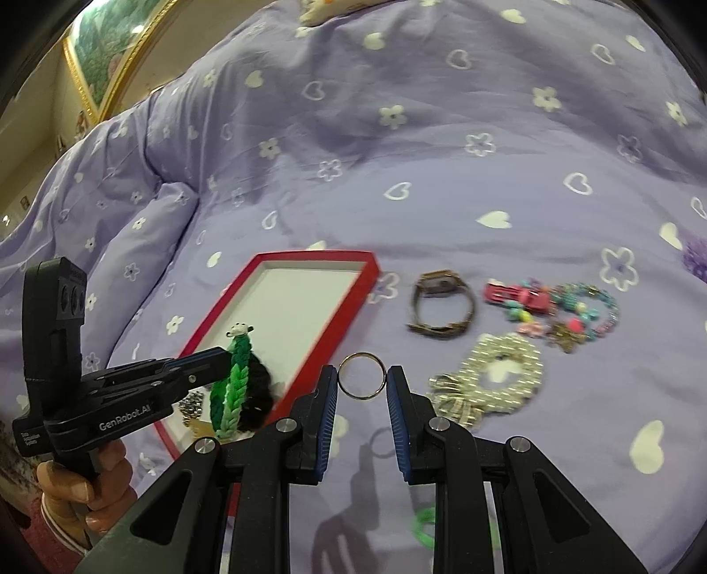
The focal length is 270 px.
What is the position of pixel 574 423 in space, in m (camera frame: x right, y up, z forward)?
(0.139, -0.078, 0.122)

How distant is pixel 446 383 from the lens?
0.602ft

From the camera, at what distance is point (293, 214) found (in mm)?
423

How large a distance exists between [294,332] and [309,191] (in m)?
0.261

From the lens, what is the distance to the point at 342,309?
24.6 cm

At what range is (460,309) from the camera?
0.220 metres

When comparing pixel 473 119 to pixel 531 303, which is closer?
pixel 531 303

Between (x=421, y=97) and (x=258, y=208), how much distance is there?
0.360 meters

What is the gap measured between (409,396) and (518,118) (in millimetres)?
407

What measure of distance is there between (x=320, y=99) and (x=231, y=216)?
0.311m

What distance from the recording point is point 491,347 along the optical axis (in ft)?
0.592

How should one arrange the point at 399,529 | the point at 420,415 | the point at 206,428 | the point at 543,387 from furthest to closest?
the point at 206,428 > the point at 543,387 > the point at 399,529 > the point at 420,415

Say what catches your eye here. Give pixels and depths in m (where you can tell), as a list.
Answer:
- beaded bracelet (588,305)
- thin metal ring (363,376)
- bedspread (442,133): 0.333 m
- pearl scrunchie (504,375): 0.167 m
- wristwatch (442,305): 0.231 m
- tray (354,305): 0.260 m

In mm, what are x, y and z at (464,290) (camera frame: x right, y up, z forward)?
(93, 11, 230)

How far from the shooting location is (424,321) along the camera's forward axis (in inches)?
9.02

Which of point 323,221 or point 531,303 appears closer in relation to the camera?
point 531,303

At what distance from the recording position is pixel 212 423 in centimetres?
16.3

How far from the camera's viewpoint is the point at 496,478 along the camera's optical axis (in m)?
0.061
